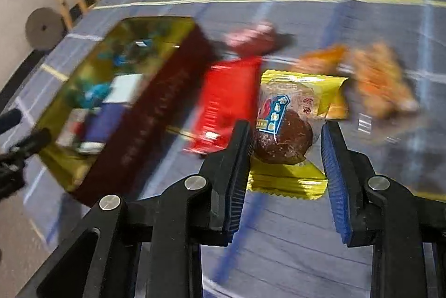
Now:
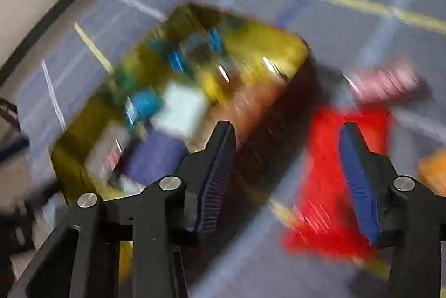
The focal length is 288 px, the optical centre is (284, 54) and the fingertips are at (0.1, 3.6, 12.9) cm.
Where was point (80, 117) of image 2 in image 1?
[49, 114]
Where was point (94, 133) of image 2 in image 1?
[61, 121]
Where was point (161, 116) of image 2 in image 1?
[109, 96]
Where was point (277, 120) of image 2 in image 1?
[183, 78]
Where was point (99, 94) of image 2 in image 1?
[62, 95]
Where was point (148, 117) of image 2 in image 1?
[101, 100]
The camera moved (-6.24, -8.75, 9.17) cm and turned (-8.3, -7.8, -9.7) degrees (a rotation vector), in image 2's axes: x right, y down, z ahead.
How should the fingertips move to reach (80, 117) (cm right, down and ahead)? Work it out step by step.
In image 1: (49, 114)
Lens distortion: too large to triangulate
Depth ≈ 23.9 cm
Right of the camera ≈ -21.3 cm
Down from the camera ≈ 6.5 cm
From the fingertips = (right, down, depth) − fingertips = (-21.3, 6.5, 23.9) − (0.1, 3.6, 12.9) = (-21.4, 2.9, 11.0) cm
Between the fingers? no
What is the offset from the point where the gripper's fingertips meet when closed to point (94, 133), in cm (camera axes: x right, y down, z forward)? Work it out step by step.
In image 1: (61, 121)
Lens distortion: too large to triangulate
Depth ≈ 25.6 cm
Right of the camera ≈ -20.9 cm
Down from the camera ≈ 8.6 cm
From the fingertips = (right, down, depth) − fingertips = (-20.9, 8.6, 25.6) − (0.1, 3.6, 12.9) = (-21.0, 5.0, 12.7) cm
Between the fingers? no
